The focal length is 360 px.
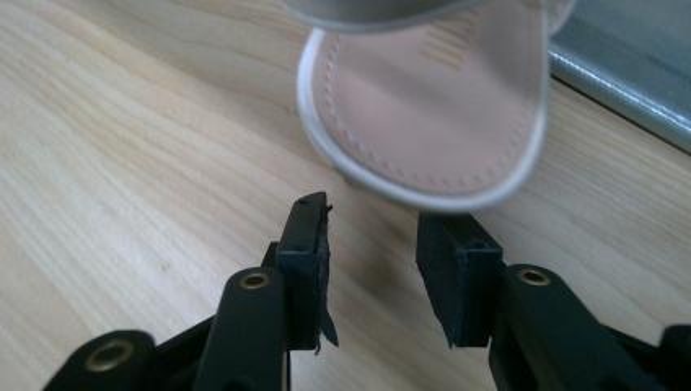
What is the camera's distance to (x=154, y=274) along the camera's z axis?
0.13 m

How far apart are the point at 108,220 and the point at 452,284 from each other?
12.6 cm

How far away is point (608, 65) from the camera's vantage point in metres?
0.13

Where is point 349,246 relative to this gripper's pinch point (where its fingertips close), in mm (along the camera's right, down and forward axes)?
(-7, 12, 14)

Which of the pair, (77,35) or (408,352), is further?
(77,35)

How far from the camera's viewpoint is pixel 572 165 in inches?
5.14

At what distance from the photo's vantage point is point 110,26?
0.15 meters

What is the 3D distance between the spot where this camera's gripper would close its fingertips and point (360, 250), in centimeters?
1.9

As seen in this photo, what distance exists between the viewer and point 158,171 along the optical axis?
13.7 cm

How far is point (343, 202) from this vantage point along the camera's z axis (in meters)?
0.13

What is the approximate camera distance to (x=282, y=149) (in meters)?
0.14

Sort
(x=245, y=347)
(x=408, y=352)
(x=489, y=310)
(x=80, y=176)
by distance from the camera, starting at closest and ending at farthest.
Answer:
(x=245, y=347), (x=489, y=310), (x=408, y=352), (x=80, y=176)

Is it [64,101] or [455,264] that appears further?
[64,101]

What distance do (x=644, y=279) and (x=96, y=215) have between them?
0.648 feet

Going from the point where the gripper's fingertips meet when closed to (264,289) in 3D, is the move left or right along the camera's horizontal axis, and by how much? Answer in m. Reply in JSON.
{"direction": "left", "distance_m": 0.024}

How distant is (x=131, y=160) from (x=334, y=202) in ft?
0.27

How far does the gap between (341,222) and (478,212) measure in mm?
50

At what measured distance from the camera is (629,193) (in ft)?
0.42

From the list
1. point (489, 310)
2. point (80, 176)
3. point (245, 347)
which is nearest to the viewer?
point (245, 347)

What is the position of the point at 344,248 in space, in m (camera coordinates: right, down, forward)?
(0.000, 0.019, 0.127)

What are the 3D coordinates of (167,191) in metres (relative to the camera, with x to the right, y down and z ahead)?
(-0.068, -0.001, 0.135)

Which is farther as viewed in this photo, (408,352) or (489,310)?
(408,352)

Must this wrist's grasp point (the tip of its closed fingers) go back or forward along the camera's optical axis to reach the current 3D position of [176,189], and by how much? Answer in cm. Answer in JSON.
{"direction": "forward", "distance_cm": 2.2}

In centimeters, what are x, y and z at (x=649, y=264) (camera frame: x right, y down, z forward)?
(10.5, 2.4, 12.1)

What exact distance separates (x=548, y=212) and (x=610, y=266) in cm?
2.7

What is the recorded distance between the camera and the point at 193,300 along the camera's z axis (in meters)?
0.12
